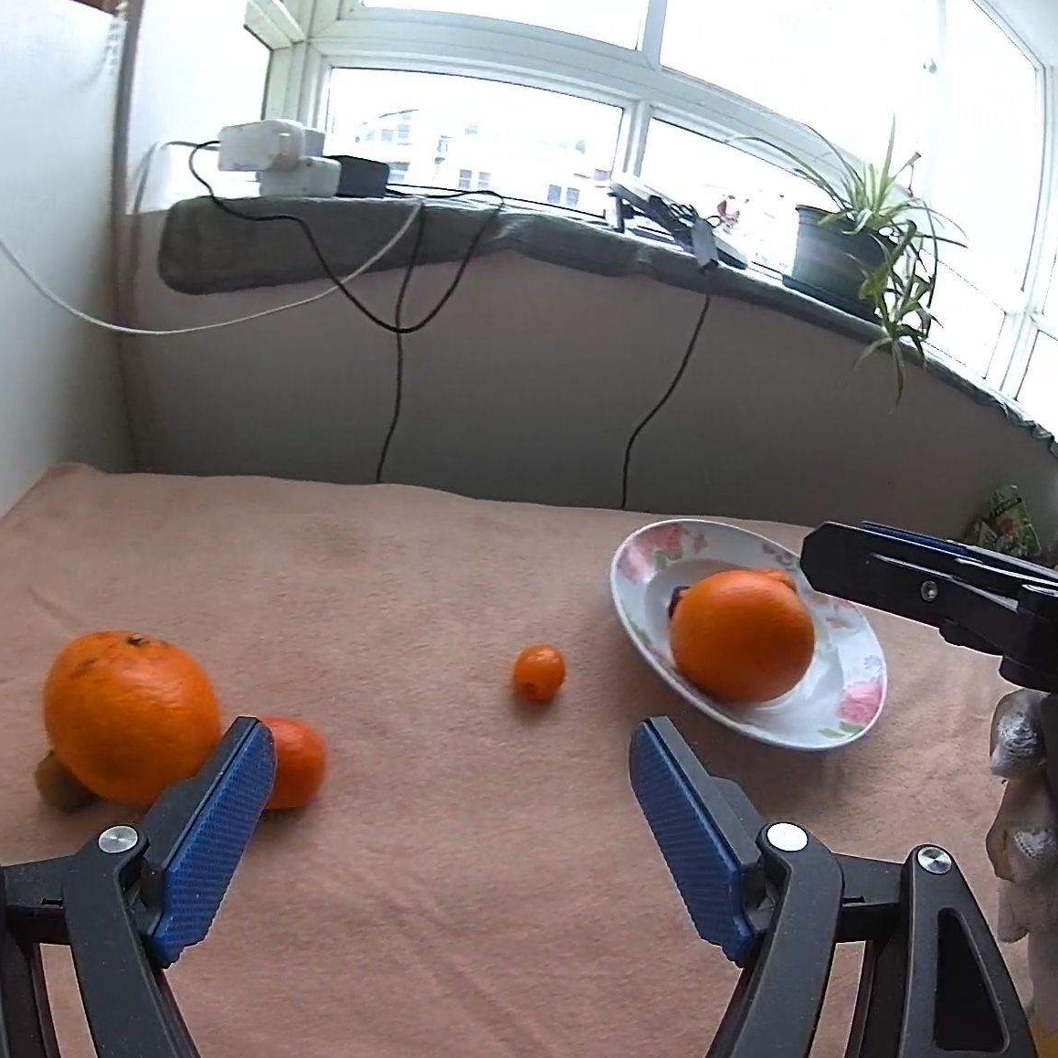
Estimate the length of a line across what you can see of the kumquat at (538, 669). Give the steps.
Physical span ≈ 2.7 cm
Opposite edges: (538, 645), (538, 703)
Span in pixels = 703 − 645 = 58 px
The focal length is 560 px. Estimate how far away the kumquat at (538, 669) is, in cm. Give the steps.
Distance from the camera = focal length × physical span ÷ span in pixels = 560 × 2.7 ÷ 58 = 26.1 cm
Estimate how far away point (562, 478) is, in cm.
54.6
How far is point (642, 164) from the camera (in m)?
0.97
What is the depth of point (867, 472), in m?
0.57
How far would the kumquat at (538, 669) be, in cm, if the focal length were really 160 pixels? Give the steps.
Distance from the camera = focal length × physical span ÷ span in pixels = 160 × 2.7 ÷ 58 = 7.4 cm
